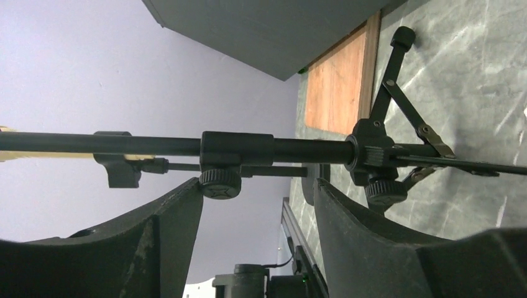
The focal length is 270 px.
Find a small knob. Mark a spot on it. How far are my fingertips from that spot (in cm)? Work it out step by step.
Where the fingertips would meet: at (257, 181), depth: about 14.9 cm
Small knob: at (220, 180), depth: about 13.5 cm
Forward = object depth - fingertip depth = 13.5 - 14.9 = -1.4 cm
Right of the fingertips: about -1.8 cm
Down from the fingertips: about -0.2 cm
Straight-line distance = sqrt(forward^2 + right^2 + down^2) = sqrt((-1.4)^2 + (-1.8)^2 + (-0.2)^2) = 2.3 cm
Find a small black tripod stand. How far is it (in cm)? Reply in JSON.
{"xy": [238, 155], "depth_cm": 14.3}
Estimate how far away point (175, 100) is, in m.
0.633
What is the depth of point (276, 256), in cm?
74.1
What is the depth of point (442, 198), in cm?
18.0
